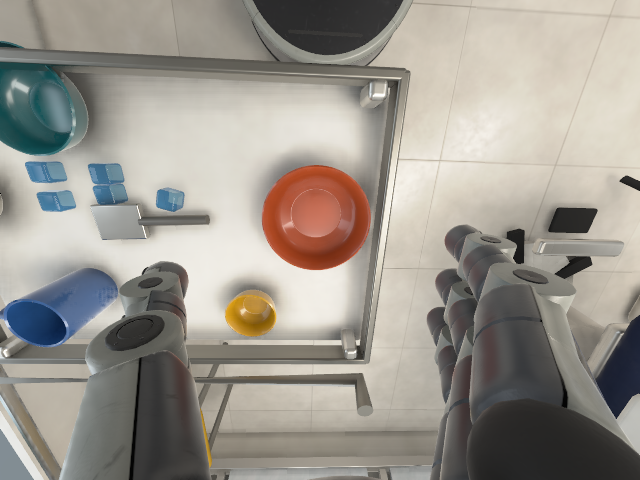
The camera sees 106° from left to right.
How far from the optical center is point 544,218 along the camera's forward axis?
131.6 cm

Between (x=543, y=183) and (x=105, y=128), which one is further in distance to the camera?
(x=543, y=183)

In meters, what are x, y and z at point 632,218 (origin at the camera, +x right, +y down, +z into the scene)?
(1.734, -0.119, 1.332)

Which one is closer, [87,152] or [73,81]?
[73,81]

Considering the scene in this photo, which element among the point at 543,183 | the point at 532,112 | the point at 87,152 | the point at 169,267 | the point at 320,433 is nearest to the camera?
the point at 169,267

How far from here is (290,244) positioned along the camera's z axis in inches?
14.66

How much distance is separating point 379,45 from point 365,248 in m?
0.798

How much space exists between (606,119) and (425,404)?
2024 mm

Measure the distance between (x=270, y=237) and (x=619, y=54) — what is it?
1759mm

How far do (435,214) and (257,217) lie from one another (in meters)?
1.166

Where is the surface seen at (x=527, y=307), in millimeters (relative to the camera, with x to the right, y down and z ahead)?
(56, 18, 64)

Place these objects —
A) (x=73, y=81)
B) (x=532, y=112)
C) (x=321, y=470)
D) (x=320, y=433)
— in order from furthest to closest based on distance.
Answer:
(x=320, y=433), (x=321, y=470), (x=532, y=112), (x=73, y=81)

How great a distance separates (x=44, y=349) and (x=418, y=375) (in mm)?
1914

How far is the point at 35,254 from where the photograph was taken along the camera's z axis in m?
0.388

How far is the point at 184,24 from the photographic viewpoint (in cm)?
97.4

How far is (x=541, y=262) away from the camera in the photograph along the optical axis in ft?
4.421

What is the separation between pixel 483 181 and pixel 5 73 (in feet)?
5.071

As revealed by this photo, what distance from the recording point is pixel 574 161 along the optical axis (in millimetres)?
1213

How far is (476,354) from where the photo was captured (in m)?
0.061

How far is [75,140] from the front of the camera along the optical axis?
0.984ft

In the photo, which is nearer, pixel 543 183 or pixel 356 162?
pixel 356 162

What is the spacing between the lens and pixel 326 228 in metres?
0.380

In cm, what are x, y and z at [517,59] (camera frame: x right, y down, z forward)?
(86.5, -79.0, 105.1)
